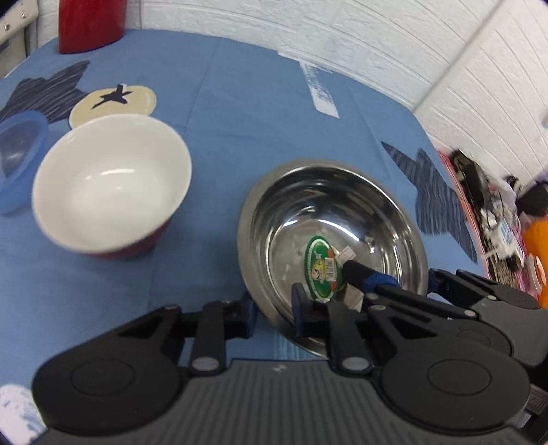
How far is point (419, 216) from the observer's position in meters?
0.302

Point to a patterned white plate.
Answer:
[13, 410]

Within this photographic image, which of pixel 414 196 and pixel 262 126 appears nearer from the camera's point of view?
pixel 262 126

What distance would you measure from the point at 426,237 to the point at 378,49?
403 millimetres

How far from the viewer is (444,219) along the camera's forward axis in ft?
1.080

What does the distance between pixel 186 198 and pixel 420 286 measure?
0.649 ft

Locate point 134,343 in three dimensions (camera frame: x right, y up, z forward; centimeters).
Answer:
(-4.5, -3.5, 6.2)

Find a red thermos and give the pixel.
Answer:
[89,23]

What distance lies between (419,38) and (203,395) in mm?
624

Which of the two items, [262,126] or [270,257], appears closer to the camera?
[270,257]

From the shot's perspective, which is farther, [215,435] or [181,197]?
[181,197]

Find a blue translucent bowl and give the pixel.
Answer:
(16, 154)

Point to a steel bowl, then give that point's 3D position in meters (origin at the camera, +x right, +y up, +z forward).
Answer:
(342, 212), at (0.049, 0.013, 0.207)

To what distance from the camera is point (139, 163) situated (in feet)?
0.537

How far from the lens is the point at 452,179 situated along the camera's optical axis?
59.6 cm

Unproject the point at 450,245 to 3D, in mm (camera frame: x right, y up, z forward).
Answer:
(237, -25, 305)

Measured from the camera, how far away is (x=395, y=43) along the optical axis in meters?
0.391

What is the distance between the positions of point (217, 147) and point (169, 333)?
0.650 feet

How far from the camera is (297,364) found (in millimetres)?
60

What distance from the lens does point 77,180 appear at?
0.451ft

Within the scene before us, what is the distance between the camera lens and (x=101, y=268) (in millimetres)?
144
